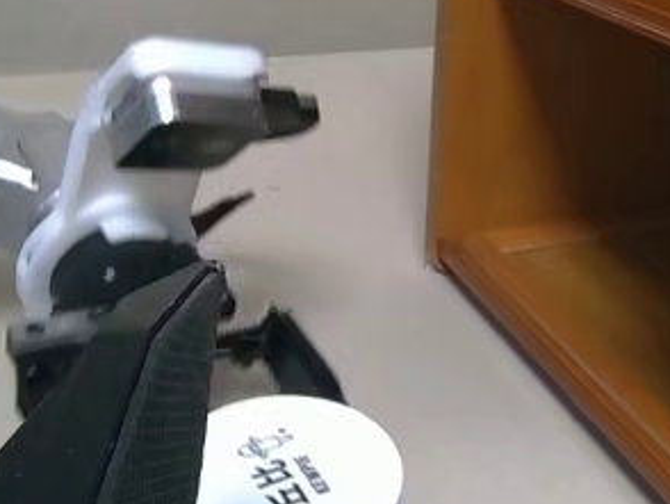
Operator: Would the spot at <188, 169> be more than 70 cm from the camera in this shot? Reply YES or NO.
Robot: NO
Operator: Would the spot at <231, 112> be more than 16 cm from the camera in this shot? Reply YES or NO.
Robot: YES
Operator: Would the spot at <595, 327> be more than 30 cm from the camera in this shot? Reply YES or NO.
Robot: YES
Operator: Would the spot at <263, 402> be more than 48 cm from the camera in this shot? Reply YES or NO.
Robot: NO
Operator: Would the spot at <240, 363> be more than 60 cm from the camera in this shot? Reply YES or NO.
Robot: NO
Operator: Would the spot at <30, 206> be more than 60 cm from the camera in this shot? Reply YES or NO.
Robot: NO
